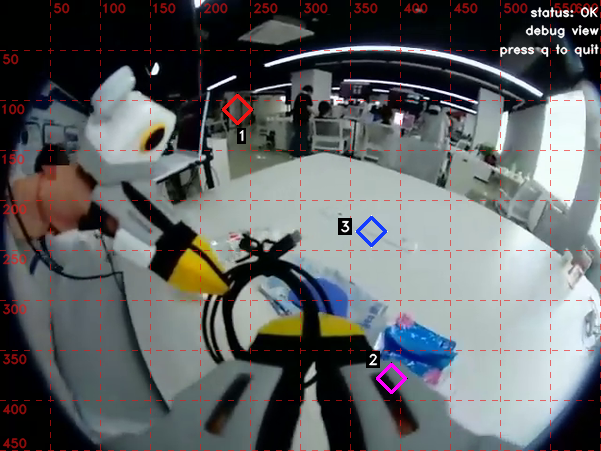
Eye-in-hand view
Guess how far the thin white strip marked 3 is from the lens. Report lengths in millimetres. 503
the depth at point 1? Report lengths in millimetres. 4755
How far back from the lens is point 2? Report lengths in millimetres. 46
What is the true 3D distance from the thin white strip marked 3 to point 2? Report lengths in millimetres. 479
